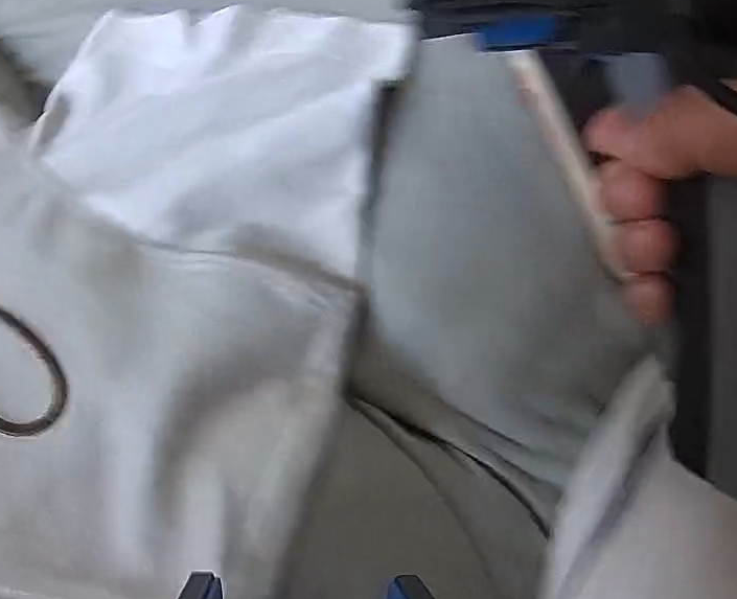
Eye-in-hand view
the spot at pixel <364, 18>/the spot at pixel <341, 258> closer to camera - the spot at pixel <341, 258>
range the spot at pixel <73, 94> to the spot at pixel <341, 258> - 15.5 cm
distance between the spot at pixel <54, 220> and the spot at pixel <229, 24> - 14.6 cm
